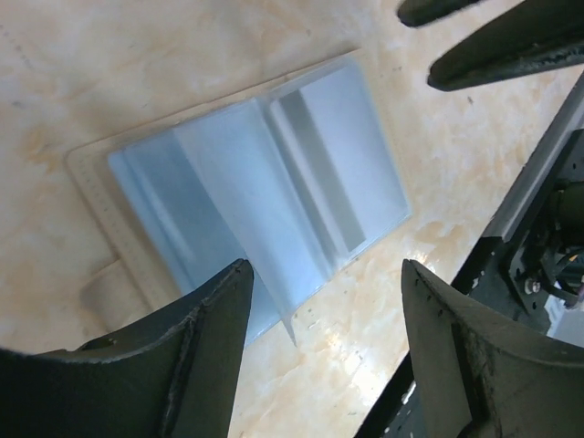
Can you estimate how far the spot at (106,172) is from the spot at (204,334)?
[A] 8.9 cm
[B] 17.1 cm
A
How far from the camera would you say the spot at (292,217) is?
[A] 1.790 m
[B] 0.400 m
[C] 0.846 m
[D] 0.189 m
D
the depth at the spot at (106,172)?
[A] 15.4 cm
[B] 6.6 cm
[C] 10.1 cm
A
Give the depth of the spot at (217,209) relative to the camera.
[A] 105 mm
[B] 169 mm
B
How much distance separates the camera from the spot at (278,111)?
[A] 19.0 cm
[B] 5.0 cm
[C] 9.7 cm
A
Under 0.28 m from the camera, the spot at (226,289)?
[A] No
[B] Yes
B
